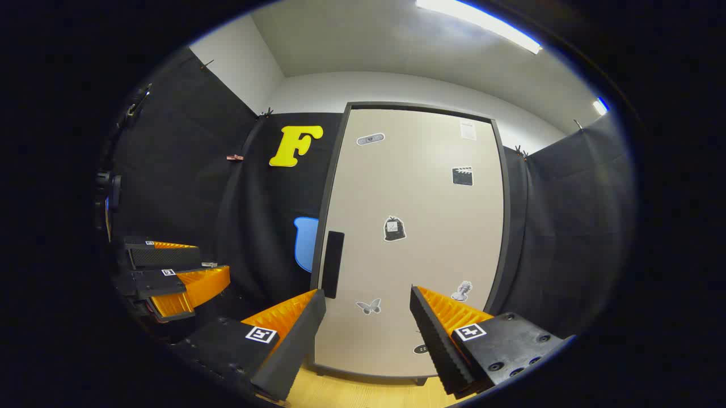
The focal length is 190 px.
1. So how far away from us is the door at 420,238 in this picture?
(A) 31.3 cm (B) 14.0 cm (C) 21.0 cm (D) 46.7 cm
A
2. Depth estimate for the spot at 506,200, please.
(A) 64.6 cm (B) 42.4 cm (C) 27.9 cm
C
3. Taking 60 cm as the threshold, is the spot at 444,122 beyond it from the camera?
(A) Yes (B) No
B
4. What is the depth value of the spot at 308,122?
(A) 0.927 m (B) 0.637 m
A
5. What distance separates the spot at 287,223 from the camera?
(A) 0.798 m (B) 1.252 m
A
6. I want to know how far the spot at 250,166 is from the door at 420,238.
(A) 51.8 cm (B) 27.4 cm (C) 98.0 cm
C
